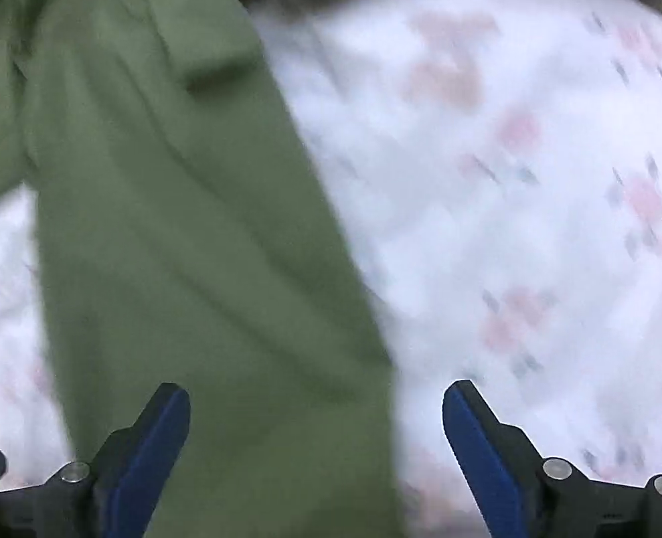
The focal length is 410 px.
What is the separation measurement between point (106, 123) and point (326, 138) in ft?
0.524

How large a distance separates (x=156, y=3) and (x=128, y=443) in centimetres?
25.5

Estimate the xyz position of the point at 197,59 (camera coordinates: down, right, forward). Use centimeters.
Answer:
(-11.9, -7.5, 20.5)

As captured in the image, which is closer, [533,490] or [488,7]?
[533,490]

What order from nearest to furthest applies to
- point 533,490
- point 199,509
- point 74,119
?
point 533,490, point 199,509, point 74,119

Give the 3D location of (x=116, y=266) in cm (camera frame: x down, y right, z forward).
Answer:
(-0.2, -13.2, 23.1)

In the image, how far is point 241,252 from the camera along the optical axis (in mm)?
207

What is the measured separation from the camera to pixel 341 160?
192 mm

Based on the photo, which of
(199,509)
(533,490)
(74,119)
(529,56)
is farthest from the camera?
(74,119)

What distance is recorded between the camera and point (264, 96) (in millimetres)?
208

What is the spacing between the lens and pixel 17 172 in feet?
0.898

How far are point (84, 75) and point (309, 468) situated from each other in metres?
0.306

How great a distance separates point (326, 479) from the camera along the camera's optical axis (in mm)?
181

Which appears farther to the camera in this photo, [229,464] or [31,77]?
[31,77]

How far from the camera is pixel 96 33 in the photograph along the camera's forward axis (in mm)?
243

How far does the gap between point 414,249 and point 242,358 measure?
0.102 meters

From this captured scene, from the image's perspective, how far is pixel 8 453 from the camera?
25.7 centimetres

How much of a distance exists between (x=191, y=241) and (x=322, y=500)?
15.2 centimetres

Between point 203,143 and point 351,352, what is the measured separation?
0.138 metres

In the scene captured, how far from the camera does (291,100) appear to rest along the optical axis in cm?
21.1

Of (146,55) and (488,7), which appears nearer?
(488,7)

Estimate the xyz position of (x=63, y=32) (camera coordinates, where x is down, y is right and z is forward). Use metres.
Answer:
(-0.207, -0.229, 0.258)

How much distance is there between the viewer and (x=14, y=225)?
27.3 cm
